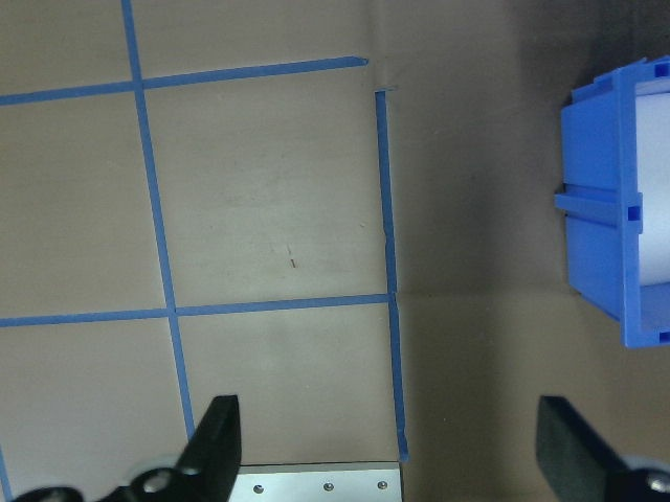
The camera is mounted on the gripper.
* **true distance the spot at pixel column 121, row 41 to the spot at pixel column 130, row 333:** 30.4 centimetres
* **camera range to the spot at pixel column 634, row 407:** 50.9 centimetres
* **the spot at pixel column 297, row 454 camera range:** 54.9 centimetres
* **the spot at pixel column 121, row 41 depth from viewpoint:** 47.7 centimetres
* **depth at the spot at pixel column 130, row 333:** 53.6 centimetres
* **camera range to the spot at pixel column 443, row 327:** 50.9 centimetres
